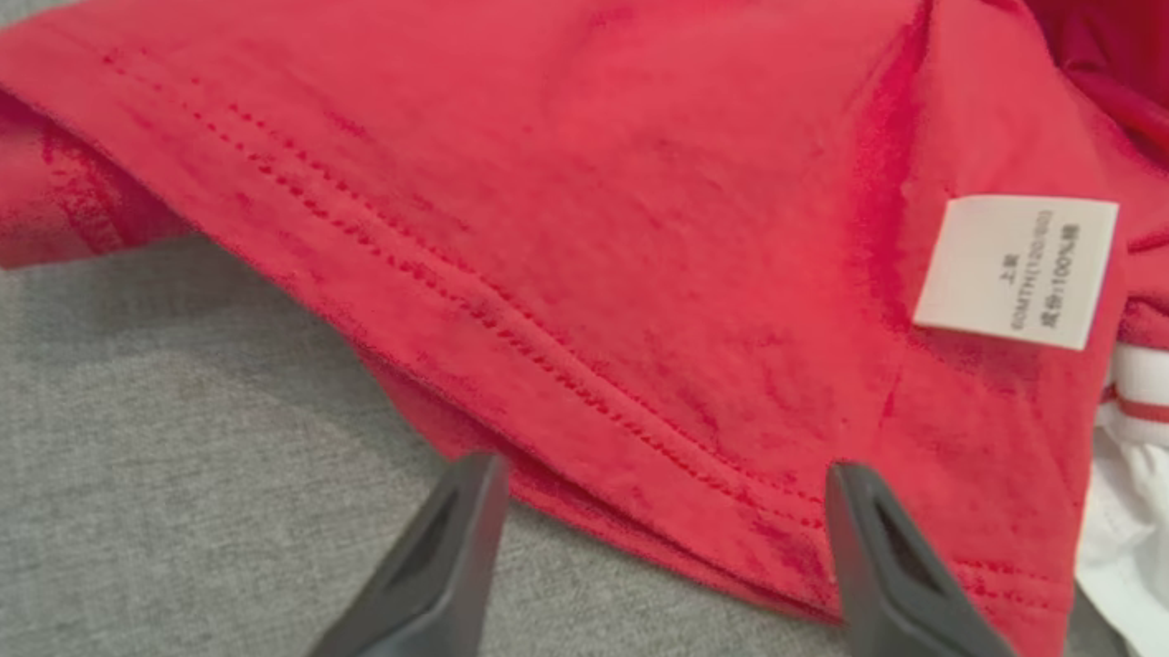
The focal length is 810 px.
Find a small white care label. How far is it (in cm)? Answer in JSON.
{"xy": [1017, 268], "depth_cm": 13.8}
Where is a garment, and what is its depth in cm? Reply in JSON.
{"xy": [585, 144], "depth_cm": 12.4}
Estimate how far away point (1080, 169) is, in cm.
16.4
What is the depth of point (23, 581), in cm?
10.6
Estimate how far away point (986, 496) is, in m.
0.139
